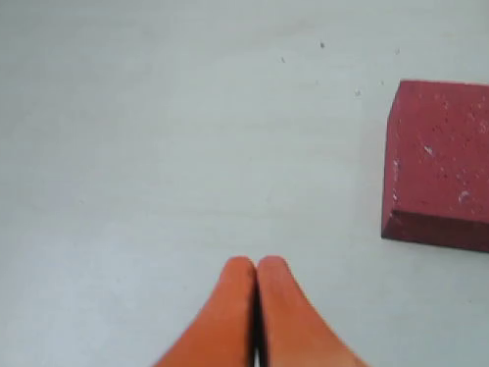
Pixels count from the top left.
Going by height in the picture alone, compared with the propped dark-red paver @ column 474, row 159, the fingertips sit lower.
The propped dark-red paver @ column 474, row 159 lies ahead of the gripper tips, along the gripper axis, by 21.3 cm.
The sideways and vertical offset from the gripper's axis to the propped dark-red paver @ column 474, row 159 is 15.2 cm right and 4.0 cm down.
